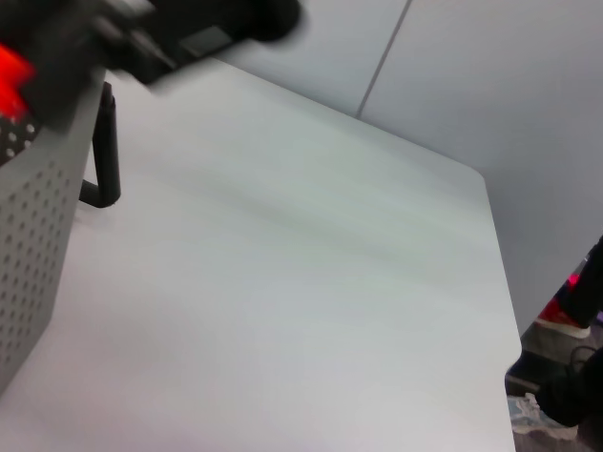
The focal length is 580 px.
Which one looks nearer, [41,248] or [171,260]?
[41,248]

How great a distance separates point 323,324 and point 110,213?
186 mm

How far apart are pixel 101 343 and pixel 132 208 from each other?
0.475 ft

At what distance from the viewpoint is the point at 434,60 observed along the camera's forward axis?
76.7cm

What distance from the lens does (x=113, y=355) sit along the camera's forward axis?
0.346 metres

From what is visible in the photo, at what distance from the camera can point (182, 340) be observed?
0.374m

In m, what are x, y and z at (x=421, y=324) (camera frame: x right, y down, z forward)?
(0.098, 0.081, 0.479)

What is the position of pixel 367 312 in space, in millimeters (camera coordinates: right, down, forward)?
(53, 69, 466)

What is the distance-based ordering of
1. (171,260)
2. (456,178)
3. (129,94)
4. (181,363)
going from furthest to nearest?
(456,178) > (129,94) > (171,260) > (181,363)

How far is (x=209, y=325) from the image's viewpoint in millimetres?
392

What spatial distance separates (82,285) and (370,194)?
13.56 inches

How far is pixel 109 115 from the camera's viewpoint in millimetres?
382

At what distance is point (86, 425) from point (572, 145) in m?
0.693

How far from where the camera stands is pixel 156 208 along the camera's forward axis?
478 millimetres

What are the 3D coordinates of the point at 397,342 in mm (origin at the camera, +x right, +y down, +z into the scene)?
(74, 90, 450)

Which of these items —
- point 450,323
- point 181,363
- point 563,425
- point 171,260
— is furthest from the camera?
point 563,425

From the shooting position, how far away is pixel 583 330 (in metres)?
1.766

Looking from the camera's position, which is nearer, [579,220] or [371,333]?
[371,333]

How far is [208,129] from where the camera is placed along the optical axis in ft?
2.044

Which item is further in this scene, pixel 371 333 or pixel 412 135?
pixel 412 135

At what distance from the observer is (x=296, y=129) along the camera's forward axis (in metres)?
0.705

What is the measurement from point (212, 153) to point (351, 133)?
237 mm

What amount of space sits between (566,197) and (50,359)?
70.1cm
